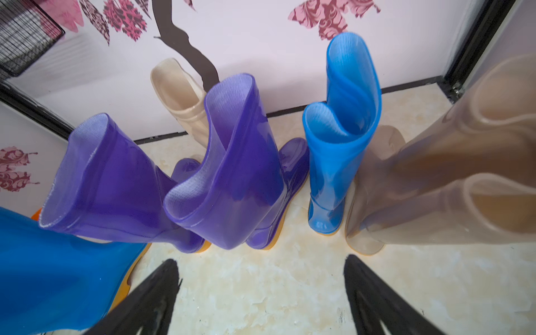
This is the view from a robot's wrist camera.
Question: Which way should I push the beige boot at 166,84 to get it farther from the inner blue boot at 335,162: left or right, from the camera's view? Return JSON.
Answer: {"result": "left"}

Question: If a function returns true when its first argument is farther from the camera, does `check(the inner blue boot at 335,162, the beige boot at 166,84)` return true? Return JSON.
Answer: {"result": "no"}

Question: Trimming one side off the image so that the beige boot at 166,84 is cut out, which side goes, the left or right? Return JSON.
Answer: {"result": "left"}

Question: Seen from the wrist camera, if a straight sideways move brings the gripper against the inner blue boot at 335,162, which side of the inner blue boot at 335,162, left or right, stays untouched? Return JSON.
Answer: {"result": "right"}

